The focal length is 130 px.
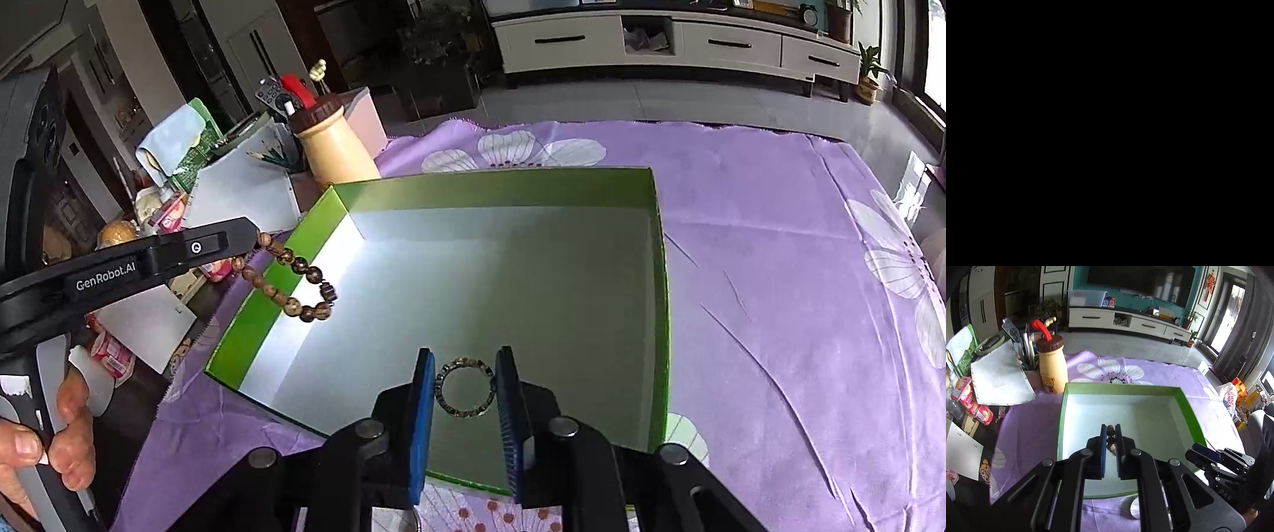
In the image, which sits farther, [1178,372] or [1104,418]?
[1178,372]

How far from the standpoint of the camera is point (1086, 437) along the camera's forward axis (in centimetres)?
24.6

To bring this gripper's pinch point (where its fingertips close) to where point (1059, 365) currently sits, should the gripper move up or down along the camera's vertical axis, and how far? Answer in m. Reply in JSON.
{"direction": "up", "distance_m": 0.103}

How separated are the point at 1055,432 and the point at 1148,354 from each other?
59.13 inches

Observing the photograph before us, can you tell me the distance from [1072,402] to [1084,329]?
1.644 meters

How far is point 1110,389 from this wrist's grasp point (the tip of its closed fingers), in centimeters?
14.5

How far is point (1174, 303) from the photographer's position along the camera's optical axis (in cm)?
150.3

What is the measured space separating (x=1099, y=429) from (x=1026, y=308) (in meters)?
3.761

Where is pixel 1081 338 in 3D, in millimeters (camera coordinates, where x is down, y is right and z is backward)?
(-744, -369, -1494)

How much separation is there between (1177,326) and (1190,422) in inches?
80.13

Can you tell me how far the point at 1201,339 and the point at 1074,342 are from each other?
2.691 meters

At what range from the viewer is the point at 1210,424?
0.317 metres

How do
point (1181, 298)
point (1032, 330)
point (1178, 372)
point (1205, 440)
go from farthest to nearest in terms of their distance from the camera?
point (1181, 298) > point (1032, 330) > point (1178, 372) > point (1205, 440)

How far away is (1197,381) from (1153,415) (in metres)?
0.340

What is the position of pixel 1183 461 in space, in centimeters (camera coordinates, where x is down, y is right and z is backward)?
(15.5, 17.3, -23.0)

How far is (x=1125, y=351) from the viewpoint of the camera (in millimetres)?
1431

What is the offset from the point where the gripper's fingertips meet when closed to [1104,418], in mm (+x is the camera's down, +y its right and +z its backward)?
(16, -12, -153)

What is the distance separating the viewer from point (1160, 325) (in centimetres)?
158.7

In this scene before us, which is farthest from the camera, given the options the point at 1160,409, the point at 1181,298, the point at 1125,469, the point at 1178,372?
the point at 1181,298

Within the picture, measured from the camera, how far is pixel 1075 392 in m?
0.262

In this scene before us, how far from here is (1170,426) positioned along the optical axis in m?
0.291

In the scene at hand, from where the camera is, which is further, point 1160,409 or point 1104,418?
point 1160,409

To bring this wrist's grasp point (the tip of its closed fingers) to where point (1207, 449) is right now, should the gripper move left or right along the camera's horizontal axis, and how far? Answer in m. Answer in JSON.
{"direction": "right", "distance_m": 0.152}

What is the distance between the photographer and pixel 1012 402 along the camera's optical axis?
0.668ft

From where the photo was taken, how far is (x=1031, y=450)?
202mm

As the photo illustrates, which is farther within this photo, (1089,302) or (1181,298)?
(1181,298)

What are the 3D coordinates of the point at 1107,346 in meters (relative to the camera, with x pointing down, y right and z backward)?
(-0.589, -0.033, -1.432)
